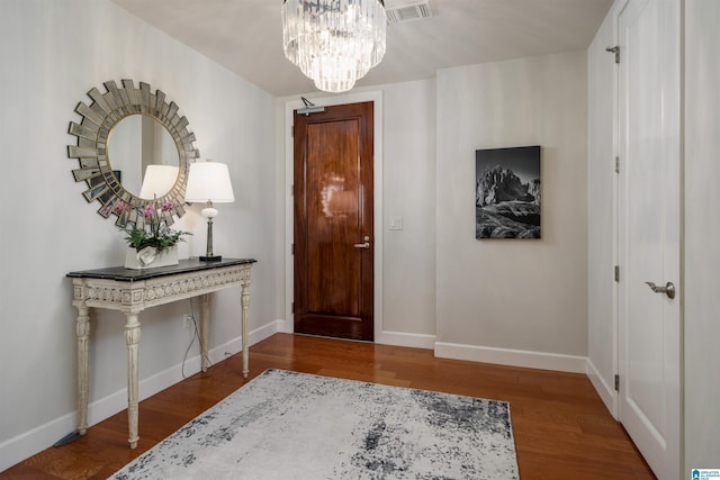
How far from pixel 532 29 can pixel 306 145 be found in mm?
2333

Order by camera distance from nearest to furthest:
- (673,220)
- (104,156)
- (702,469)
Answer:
(702,469) → (673,220) → (104,156)

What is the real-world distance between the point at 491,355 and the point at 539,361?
0.39m

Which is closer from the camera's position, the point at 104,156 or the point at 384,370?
the point at 104,156

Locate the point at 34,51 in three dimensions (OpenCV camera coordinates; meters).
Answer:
(-1.71, -0.99, 1.93)

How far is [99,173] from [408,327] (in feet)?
9.37

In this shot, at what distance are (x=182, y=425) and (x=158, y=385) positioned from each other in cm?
61

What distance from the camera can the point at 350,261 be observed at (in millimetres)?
3885

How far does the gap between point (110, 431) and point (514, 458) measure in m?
2.27

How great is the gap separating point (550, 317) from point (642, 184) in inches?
60.5

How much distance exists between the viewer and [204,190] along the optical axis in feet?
8.77

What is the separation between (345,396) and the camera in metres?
2.59

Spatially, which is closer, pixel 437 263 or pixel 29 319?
pixel 29 319

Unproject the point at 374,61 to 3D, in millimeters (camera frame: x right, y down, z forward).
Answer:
(75, -955, 1968)

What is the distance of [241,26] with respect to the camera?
8.64ft

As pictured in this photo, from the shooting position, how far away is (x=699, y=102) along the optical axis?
1.39m

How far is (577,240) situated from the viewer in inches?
120

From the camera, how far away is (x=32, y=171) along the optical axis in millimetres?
1931

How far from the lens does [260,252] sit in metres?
3.88

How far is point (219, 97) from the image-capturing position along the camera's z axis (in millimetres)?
3293

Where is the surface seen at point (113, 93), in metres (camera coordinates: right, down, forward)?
(-1.55, -0.92, 2.32)

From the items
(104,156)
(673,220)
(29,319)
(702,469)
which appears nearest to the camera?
(702,469)
